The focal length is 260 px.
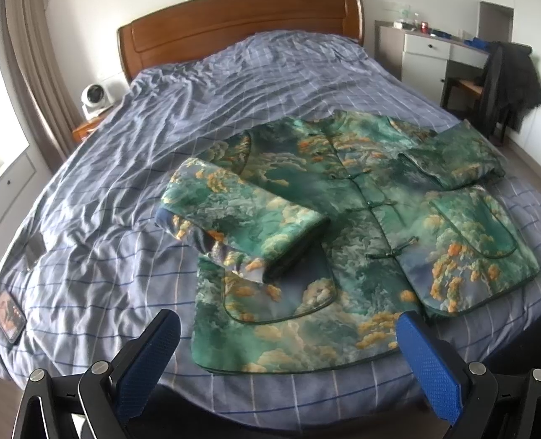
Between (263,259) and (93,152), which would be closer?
(263,259)

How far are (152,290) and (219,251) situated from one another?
0.415 feet

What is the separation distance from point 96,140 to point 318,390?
111.9cm

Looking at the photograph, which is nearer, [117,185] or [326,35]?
[117,185]

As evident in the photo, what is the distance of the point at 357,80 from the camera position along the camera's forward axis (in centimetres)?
101.0

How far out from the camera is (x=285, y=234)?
33.5 cm

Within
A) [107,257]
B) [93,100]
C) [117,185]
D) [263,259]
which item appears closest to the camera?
[263,259]

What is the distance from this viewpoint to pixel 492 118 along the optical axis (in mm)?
1302

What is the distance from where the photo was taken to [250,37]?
54.73 inches

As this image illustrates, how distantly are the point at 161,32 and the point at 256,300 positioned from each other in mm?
2007

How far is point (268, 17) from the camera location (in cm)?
143.5

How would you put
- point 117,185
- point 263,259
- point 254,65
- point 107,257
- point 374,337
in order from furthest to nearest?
point 254,65, point 117,185, point 107,257, point 263,259, point 374,337

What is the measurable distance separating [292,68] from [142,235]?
1.227 meters

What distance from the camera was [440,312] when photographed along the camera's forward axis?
0.227 metres

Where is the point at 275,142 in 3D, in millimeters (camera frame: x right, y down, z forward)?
(10, -176, 575)

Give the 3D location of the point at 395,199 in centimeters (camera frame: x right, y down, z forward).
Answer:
(20.4, -3.6, 39.4)

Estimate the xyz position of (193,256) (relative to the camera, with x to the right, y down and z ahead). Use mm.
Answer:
(-121, 55, 391)

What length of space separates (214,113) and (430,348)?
893mm

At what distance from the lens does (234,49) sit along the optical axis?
1402 mm

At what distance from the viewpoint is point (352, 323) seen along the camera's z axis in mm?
269

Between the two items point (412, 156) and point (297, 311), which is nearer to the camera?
point (297, 311)

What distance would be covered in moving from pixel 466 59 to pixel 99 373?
7.956 feet

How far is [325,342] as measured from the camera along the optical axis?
0.260 metres
